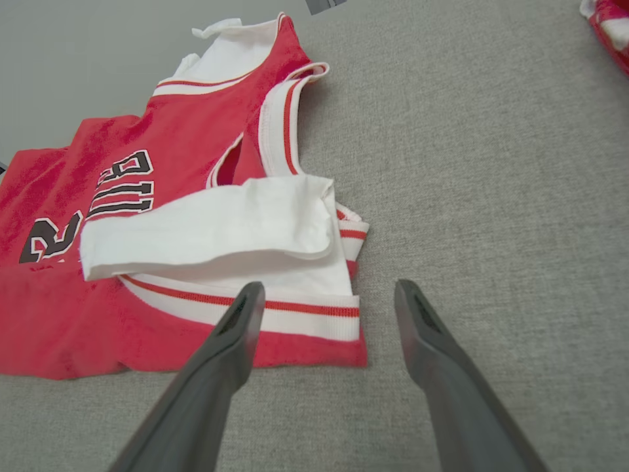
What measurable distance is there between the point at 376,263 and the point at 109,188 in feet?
0.699

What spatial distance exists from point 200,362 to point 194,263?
6.4 cm

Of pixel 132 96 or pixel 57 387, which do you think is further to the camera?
pixel 132 96

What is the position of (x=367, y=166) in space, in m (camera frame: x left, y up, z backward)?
(-0.027, 0.036, -0.171)

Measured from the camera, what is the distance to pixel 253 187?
139mm

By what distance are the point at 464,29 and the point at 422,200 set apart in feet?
0.437

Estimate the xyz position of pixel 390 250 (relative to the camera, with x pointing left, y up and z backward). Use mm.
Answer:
(-33, -6, -141)

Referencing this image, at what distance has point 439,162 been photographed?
155 millimetres

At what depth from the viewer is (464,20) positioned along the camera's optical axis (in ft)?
0.691

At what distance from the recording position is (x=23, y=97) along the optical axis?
76.8 cm

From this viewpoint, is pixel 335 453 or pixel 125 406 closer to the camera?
pixel 335 453

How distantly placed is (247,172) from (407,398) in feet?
0.451

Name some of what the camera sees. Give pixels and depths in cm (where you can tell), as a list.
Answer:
- garment (123, 217)
- white sleeve (202, 230): 13.5 cm

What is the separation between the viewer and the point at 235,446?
0.128m

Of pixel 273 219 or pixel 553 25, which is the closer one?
pixel 273 219

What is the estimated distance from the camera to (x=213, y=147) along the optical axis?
230 mm

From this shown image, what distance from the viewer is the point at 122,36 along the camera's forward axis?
0.647m

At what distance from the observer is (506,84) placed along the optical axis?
16.5 cm
